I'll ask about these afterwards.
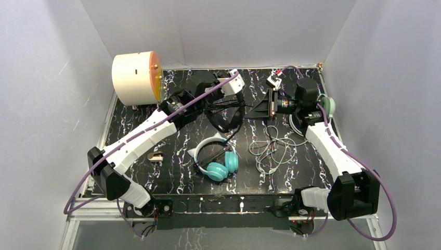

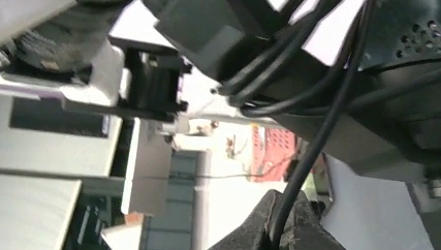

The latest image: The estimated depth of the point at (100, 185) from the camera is 135.7 inches.
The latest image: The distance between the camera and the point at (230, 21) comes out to 4.5 inches.
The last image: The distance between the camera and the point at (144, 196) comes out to 44.9 inches.
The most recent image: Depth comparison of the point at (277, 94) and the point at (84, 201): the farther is the point at (84, 201).
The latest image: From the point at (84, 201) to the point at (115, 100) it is 118.4 inches.
